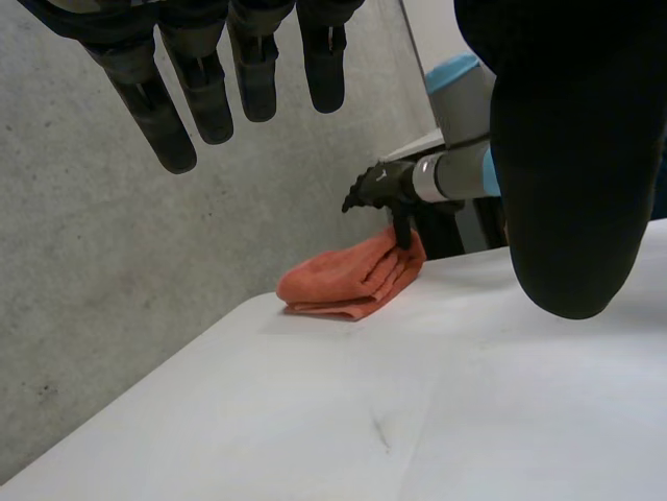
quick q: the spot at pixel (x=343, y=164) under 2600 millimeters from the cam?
yes
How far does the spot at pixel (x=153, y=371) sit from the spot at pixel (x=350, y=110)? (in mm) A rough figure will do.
1244
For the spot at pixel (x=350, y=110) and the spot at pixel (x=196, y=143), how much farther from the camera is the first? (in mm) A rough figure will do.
705
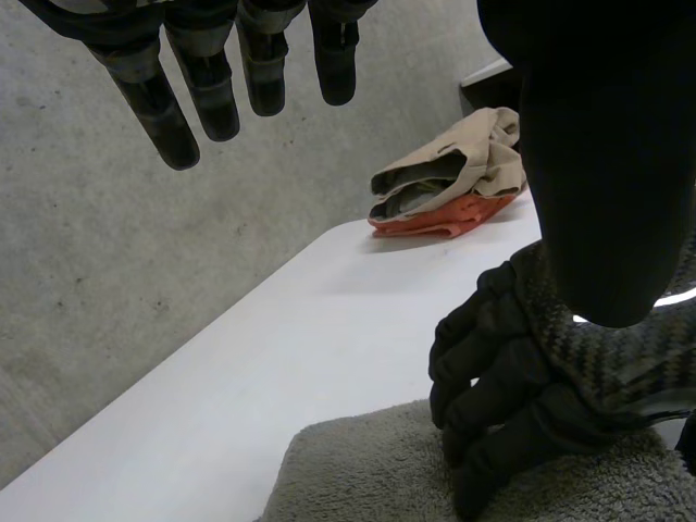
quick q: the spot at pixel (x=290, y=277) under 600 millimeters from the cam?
no
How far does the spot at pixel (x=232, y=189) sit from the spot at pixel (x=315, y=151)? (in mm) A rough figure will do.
264
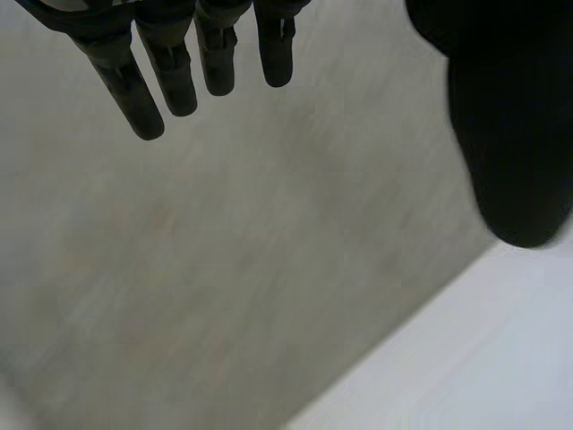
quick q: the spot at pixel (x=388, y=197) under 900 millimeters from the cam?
yes
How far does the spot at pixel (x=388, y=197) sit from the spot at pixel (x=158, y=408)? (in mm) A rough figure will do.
520
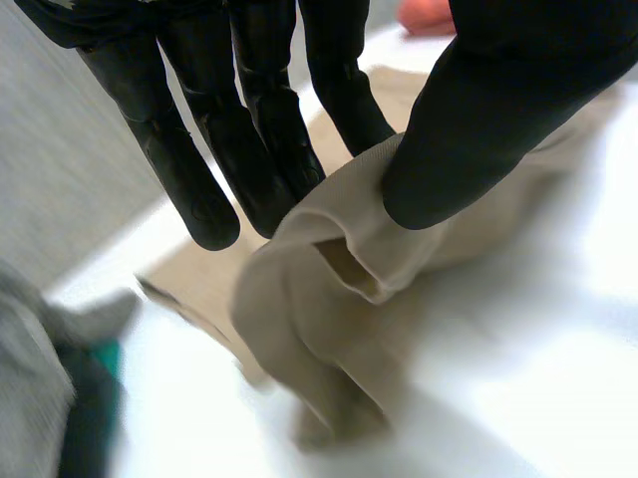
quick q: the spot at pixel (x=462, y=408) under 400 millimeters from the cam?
yes
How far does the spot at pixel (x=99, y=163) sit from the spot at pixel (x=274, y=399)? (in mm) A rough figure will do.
597
